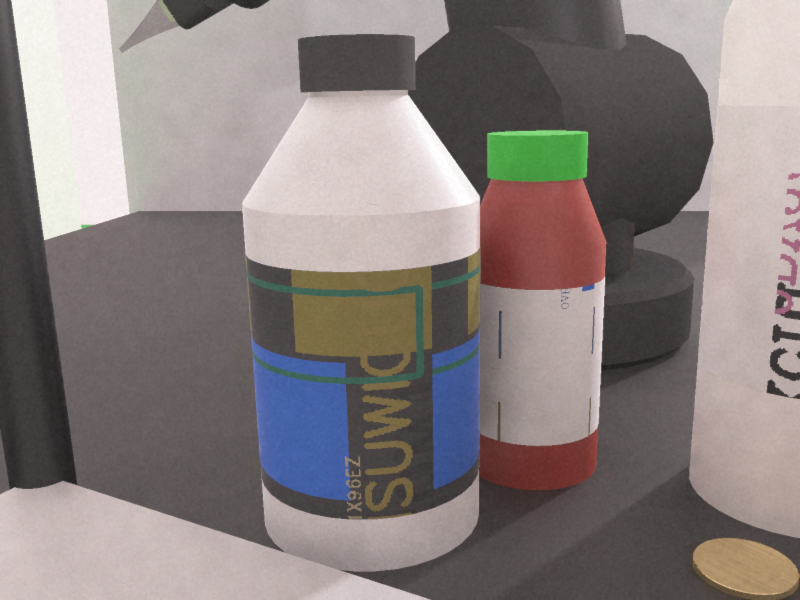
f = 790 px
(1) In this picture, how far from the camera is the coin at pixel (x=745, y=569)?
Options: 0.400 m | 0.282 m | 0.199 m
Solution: 0.199 m
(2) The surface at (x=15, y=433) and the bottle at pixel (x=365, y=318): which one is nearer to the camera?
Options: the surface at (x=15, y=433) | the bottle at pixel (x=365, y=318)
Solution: the bottle at pixel (x=365, y=318)
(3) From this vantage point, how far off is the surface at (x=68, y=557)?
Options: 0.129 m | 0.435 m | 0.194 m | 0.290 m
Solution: 0.194 m
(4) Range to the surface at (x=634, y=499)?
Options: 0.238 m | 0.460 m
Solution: 0.238 m
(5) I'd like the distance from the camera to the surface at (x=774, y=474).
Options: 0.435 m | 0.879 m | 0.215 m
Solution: 0.215 m
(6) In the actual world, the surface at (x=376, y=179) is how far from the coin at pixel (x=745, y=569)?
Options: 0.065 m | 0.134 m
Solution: 0.134 m
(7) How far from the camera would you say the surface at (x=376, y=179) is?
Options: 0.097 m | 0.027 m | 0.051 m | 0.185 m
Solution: 0.185 m
